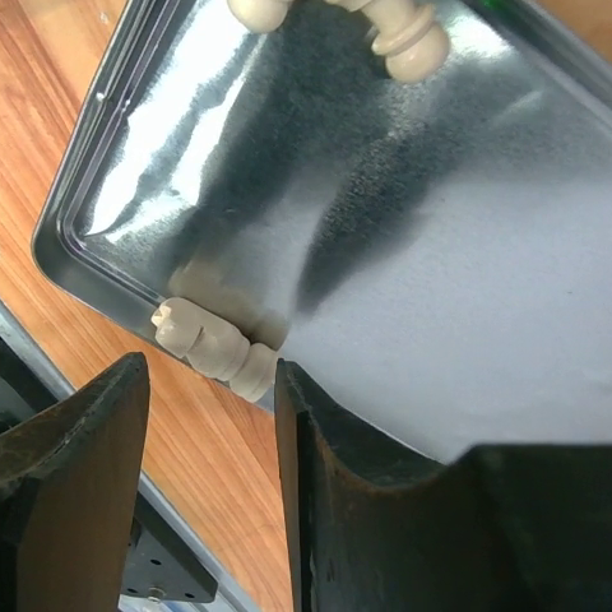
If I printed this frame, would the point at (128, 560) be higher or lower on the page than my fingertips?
Lower.

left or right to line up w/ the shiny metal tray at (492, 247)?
Right.

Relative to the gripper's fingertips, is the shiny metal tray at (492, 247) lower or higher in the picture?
Higher.

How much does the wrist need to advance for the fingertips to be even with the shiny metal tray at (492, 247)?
0.4 inches.

